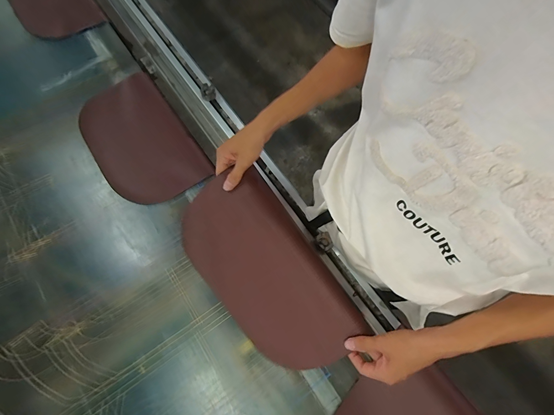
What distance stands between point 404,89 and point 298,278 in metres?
0.41

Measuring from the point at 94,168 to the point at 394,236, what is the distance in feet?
2.28

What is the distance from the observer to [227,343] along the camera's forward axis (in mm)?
549

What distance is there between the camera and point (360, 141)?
40.1cm

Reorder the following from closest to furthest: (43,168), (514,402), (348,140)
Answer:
(348,140) < (43,168) < (514,402)

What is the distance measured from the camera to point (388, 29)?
28.1cm

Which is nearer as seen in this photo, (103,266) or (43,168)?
(103,266)

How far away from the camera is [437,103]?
246mm

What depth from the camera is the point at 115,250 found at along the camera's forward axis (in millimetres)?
600

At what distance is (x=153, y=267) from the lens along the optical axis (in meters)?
0.59

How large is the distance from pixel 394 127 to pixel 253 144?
0.25 m

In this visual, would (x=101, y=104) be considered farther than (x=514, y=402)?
No

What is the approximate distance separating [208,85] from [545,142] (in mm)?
683

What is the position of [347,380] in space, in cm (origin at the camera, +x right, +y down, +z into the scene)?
(13.2, 32.7, 53.4)

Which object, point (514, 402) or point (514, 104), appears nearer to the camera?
point (514, 104)

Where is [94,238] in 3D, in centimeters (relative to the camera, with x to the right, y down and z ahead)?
(-39.5, 6.7, 61.2)

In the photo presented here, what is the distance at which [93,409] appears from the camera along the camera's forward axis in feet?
1.66

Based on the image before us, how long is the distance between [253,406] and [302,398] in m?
0.09

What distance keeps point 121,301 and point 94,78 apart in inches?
24.10

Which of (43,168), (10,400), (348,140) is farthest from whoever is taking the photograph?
(43,168)

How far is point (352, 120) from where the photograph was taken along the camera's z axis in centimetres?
172.0

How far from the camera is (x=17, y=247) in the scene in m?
0.60

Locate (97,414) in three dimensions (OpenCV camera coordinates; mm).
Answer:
(-320, 369, 503)
